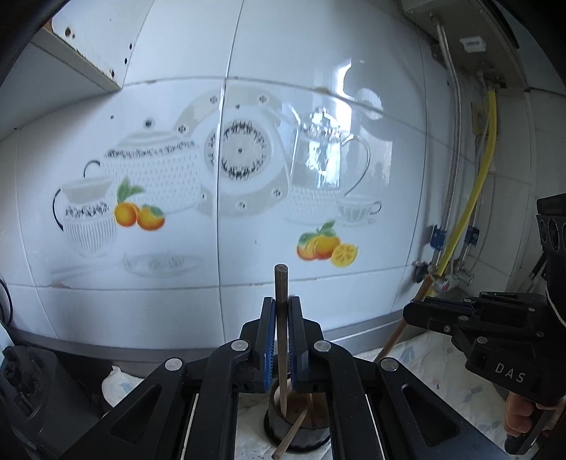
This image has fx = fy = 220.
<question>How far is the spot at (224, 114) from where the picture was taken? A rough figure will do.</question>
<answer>20 cm</answer>
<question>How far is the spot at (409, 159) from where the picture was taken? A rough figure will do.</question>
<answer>29 cm</answer>
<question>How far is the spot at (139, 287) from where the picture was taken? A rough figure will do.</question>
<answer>23 cm</answer>
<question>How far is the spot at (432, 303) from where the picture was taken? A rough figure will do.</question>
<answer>12 cm</answer>
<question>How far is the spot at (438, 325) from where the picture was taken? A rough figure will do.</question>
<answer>11 cm</answer>
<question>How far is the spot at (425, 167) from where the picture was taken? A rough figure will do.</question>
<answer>30 cm</answer>
